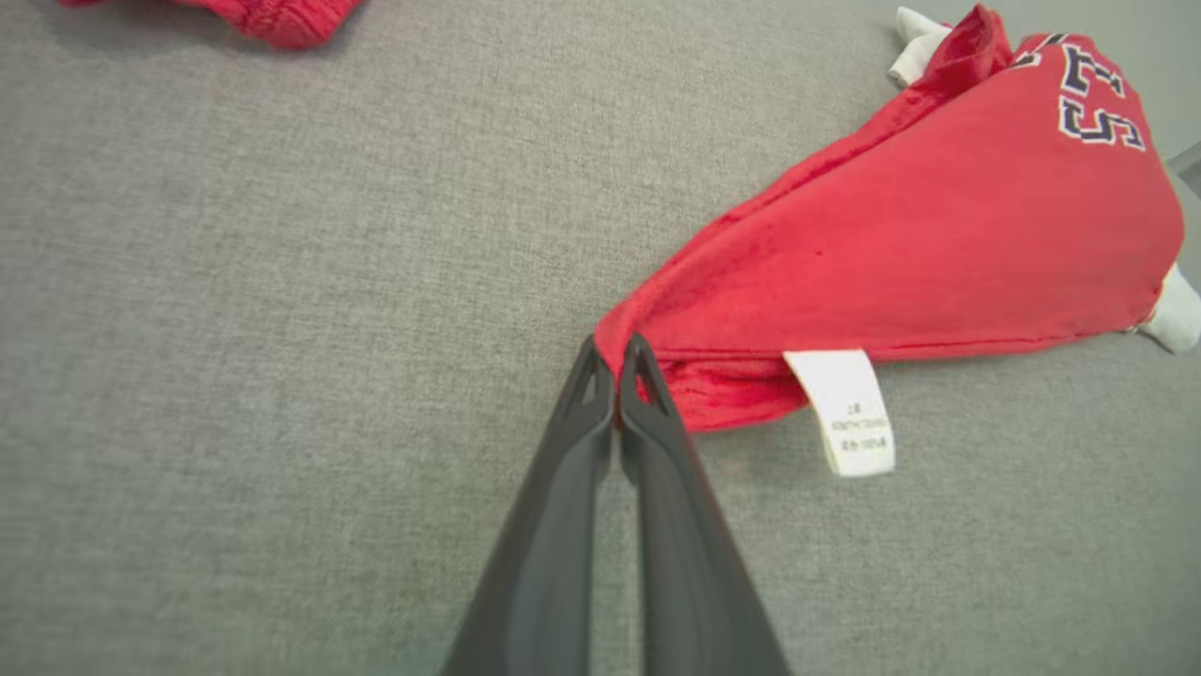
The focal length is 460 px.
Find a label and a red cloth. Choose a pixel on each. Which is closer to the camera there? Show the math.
Label: pixel (849, 413), depth ≈ 11.0 cm
Red cloth: pixel (938, 244), depth ≈ 15.2 cm
Depths: 11.0 < 15.2
Closer to the camera: label
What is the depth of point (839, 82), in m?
0.235
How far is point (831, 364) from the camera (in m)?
0.119
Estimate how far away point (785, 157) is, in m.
0.189
